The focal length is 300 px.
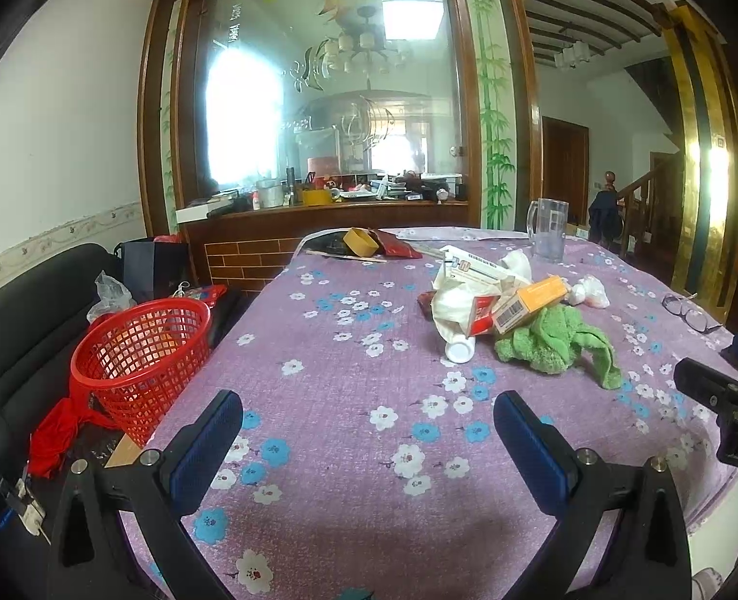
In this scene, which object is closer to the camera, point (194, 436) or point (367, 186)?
point (194, 436)

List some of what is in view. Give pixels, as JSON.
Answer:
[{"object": "black sofa", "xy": [23, 321]}, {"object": "red mesh basket", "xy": [142, 355]}]

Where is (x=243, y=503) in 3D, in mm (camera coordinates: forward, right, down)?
(141, -79, 127)

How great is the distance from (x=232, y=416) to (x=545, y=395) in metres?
0.254

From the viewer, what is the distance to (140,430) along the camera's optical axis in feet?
0.777

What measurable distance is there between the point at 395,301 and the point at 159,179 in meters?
1.448

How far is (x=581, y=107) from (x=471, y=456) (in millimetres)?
5747

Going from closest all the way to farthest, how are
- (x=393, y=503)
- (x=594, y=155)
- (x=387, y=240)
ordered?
(x=393, y=503), (x=387, y=240), (x=594, y=155)

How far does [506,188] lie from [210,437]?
1293 millimetres

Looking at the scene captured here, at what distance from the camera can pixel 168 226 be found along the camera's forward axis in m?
1.257

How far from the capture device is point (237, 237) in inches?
42.81

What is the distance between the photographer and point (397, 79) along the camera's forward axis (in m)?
0.949

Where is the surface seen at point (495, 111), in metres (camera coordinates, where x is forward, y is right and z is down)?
(0.953, 0.516, -0.774)

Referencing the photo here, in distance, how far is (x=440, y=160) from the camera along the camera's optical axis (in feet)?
3.552

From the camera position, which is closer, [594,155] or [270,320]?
[270,320]

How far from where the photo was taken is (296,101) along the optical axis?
1.015 m

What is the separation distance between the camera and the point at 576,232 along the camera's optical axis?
301.0 cm

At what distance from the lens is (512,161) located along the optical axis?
1035 mm
